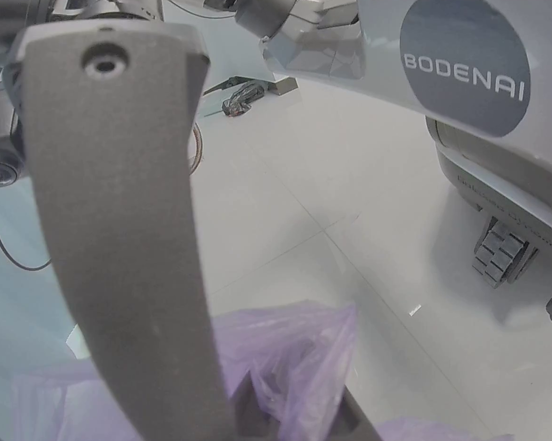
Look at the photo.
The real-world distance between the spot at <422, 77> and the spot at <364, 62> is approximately 2 in.
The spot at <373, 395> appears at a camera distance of 12 in.
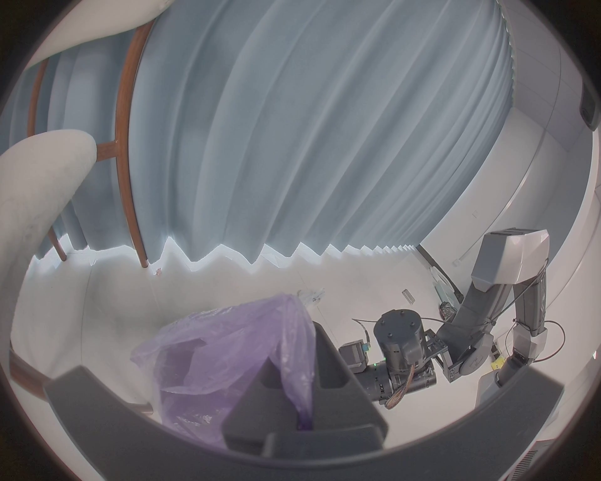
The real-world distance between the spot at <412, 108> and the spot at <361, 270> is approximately 35 in.
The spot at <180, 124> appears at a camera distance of 11 in.
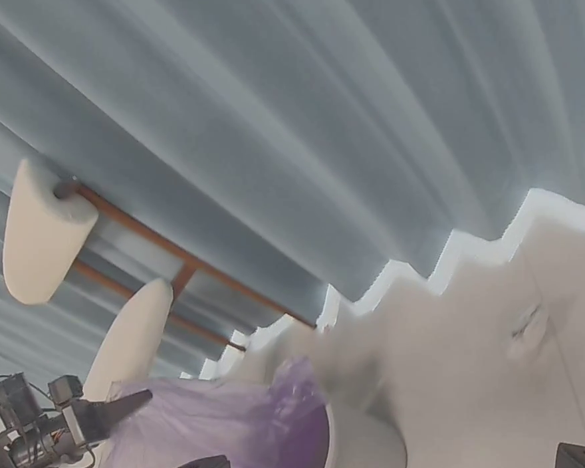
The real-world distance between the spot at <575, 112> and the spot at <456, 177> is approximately 9 in.
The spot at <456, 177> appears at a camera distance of 22 in.
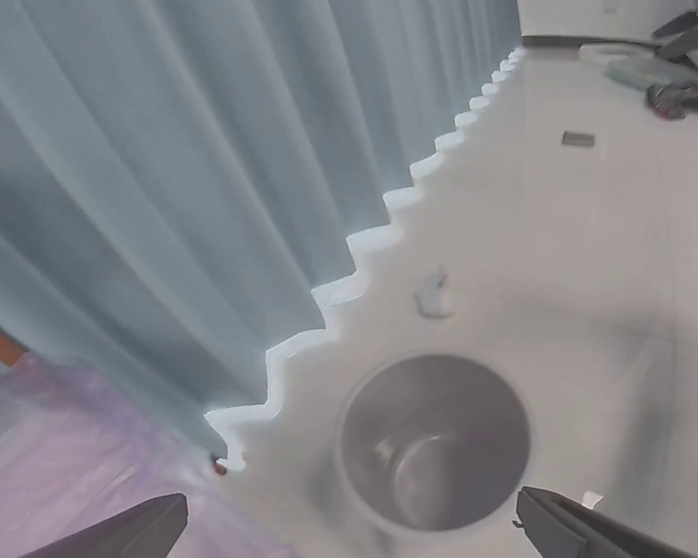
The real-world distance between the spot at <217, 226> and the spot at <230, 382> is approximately 12 in.
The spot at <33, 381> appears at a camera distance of 10 in.
